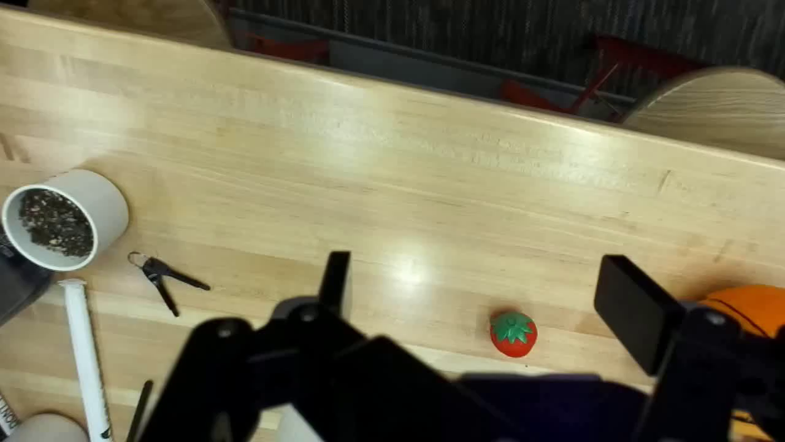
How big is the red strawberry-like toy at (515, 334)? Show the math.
Physical size ~ 4.3 cm
Edges: (490, 334), (536, 334)
Apparent size = 536 - 490 = 46 px
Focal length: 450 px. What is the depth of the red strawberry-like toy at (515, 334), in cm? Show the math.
Distance from the camera = focal length * physical size / apparent size = 450 * 4.3 / 46 = 42.1 cm
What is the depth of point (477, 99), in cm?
39.0
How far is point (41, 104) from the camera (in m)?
0.400
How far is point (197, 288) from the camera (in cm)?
46.7
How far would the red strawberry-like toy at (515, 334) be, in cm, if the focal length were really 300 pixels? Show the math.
Distance from the camera = focal length * physical size / apparent size = 300 * 4.3 / 46 = 28.0 cm
